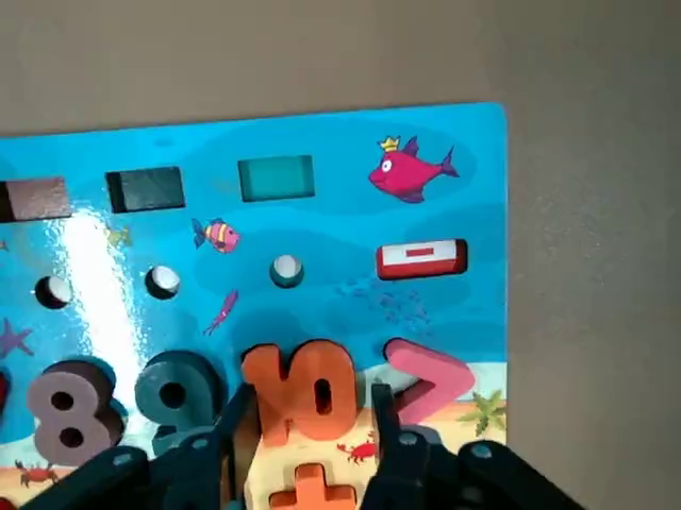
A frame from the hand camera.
### Where along the depth axis is the point at column 275, row 57, counting from the camera? In cm, please.
I'd estimate 14.0 cm.

### Depth to the point at column 254, row 165, please. In cm, please.
It's 14.5 cm away.

### Distance of the point at column 38, row 380 from the lens? In cm, please.
15.0 cm.

### 23 cm: is the point at column 181, row 142 farther than that from the camera?
Nope.

